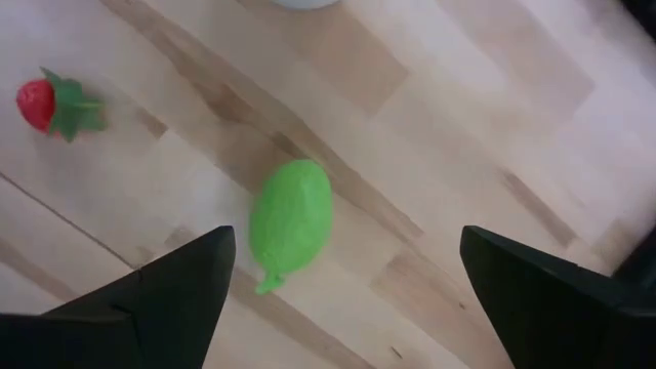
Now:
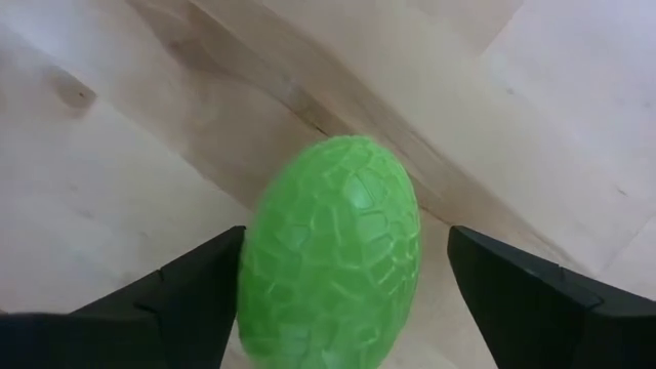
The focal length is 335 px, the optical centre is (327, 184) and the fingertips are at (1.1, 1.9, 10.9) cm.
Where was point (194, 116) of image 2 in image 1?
[222, 142]
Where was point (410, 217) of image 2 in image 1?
[328, 196]
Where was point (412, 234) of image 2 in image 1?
[330, 204]
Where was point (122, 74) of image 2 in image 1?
[182, 117]
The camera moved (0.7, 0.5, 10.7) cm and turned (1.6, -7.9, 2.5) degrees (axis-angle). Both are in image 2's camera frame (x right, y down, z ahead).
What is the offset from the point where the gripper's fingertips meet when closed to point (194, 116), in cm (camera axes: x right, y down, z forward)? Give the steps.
Same point in image 1: (222, 142)
Lens distortion: small
Without the rotation = (222, 142) rotated by (-1.6, 7.9, -2.5) degrees = (270, 156)
Shift in x = 270 - 194 = 76 px
Pixels from centre = 270 - 327 = -57 px
Depth = (focal length * move right - pixels from centre * move ahead) / shift = (335 * 0.7 - (-57) * 10.7) / 76 = (234.5 - (-609.9)) / 76 = 844.4 / 76 = 11.1 cm
Right of the camera = (x - centre x) * depth / focal length = (194 - 327) * 11.1 / 335 = -4.4 cm
Down from the camera = (y - centre y) * depth / focal length = (116 - 184) * 11.1 / 335 = -2.3 cm
From the fingertips = (right, down, depth) - fingertips = (-4.4, -2.3, 11.1) - (1.1, 1.9, 10.9) = (-5.5, -4.2, 0.2) cm
Between the fingers? no
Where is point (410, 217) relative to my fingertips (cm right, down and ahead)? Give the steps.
Same point in image 1: (328, 196)
Lens distortion: small
Without the rotation = (328, 196) rotated by (-1.6, 7.9, -2.5) degrees = (375, 204)
Shift in x = 375 - 410 = -35 px
Pixels from centre = 375 - 327 = 48 px
Depth = (focal length * move right - pixels from centre * move ahead) / shift = (335 * 0.7 - 48 * 10.7) / (-35) = (234.5 - 513.6) / (-35) = -279.1 / (-35) = 8.0 cm
Right of the camera = (x - centre x) * depth / focal length = (410 - 327) * 8.0 / 335 = 2.0 cm
Down from the camera = (y - centre y) * depth / focal length = (217 - 184) * 8.0 / 335 = 0.8 cm
From the fingertips = (right, down, depth) - fingertips = (2.0, 0.8, 8.0) - (1.1, 1.9, 10.9) = (0.9, -1.1, -2.9) cm
Between the fingers? no
